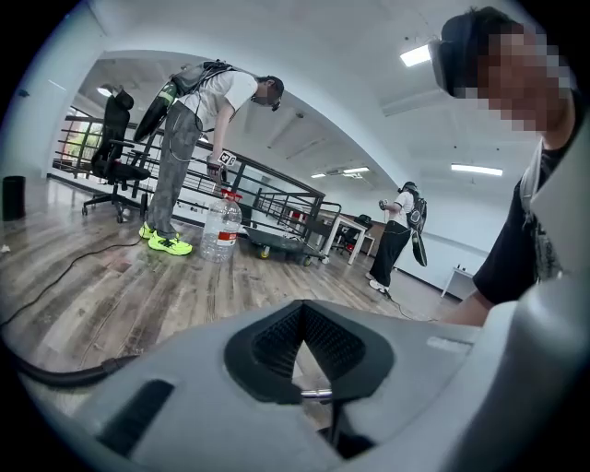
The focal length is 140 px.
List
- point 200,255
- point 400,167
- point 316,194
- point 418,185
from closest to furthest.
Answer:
point 200,255, point 316,194, point 400,167, point 418,185

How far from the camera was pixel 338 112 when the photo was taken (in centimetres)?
188.4

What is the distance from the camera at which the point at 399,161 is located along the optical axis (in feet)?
9.596

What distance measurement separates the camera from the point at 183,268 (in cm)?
68.3

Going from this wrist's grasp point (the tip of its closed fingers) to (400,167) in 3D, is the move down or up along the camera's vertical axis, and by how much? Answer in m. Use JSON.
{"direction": "up", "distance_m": 1.840}

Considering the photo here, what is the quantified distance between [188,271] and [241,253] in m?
0.600

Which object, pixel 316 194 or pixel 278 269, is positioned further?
pixel 316 194

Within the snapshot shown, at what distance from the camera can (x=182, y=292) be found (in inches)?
20.42

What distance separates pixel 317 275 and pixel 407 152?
415.6cm

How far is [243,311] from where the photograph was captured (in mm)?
604

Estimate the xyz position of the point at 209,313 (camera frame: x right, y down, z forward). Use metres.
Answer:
(-0.388, 0.346, 0.494)

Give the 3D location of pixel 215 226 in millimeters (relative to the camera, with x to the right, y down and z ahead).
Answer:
(-571, -56, 864)

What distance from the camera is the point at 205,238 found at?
88.3 cm

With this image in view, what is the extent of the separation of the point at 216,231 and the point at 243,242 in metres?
0.753

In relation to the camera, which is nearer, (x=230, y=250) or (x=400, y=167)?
(x=230, y=250)

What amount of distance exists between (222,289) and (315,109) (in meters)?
2.535

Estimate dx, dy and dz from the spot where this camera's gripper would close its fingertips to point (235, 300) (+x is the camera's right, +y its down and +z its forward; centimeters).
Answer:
(-34.2, 29.3, 54.5)

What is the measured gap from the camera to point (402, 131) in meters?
2.466

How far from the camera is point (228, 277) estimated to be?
81.5 cm

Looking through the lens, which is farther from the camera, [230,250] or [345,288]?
[345,288]

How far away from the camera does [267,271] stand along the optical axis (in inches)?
44.52

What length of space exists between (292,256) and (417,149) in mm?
4498

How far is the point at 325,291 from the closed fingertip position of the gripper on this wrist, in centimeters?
113.5

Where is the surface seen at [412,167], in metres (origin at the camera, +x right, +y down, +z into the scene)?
(3.414, -2.025, 3.250)

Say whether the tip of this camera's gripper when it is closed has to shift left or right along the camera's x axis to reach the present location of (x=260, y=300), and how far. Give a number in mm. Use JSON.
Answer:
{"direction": "left", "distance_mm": 227}

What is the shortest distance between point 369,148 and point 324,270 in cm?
253.0

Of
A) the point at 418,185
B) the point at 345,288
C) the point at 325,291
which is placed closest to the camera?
the point at 325,291
